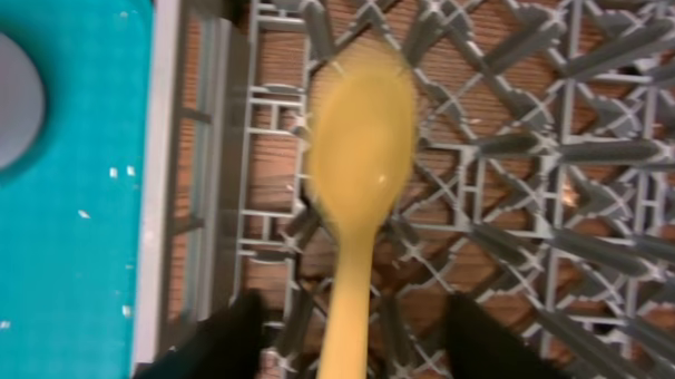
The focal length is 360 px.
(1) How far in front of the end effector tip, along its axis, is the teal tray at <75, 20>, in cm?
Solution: 19.3 cm
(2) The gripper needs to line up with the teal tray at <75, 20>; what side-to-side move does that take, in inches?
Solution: 7.5 in to the left
